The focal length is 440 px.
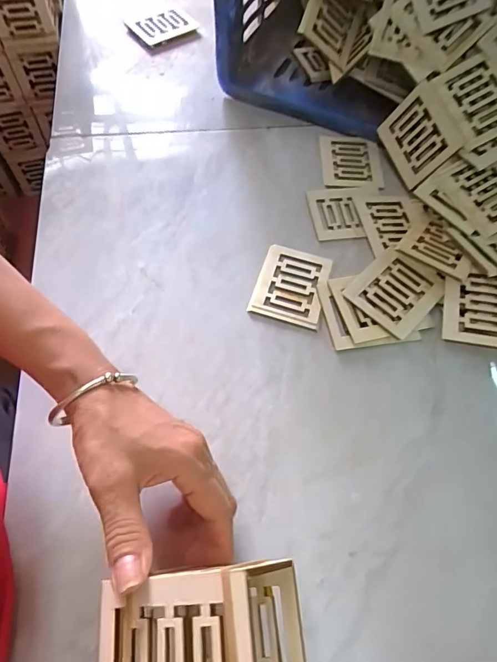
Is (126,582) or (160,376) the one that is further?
(160,376)

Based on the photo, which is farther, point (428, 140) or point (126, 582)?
point (428, 140)

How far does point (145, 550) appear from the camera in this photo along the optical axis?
0.223 meters

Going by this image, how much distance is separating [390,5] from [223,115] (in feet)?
0.662

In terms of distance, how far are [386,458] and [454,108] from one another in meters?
0.340

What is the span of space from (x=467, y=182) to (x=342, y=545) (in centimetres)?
34.7

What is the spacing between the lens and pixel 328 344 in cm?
38.2

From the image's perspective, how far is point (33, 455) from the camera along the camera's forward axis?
1.076 ft

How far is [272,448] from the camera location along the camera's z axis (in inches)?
13.35

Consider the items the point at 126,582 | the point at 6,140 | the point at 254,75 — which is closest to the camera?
the point at 126,582

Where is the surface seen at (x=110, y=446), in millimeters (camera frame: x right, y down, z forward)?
(-76, 64, 242)

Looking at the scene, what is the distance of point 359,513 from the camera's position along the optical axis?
317mm

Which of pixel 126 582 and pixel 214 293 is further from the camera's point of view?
pixel 214 293

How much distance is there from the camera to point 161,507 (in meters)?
0.311

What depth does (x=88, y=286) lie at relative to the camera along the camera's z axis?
398mm

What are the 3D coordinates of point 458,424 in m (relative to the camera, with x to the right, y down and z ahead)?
(0.170, 0.076, 0.355)

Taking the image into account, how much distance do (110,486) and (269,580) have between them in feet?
0.350

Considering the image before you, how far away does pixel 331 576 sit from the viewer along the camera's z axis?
0.301 metres

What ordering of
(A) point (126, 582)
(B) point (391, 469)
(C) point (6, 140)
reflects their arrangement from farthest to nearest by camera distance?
(C) point (6, 140) → (B) point (391, 469) → (A) point (126, 582)

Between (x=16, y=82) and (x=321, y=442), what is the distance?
2.018 ft

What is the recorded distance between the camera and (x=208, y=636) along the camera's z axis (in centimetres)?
19.5

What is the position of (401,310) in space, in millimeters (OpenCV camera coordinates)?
(136, -19, 392)

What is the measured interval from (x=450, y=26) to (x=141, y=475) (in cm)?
48.6
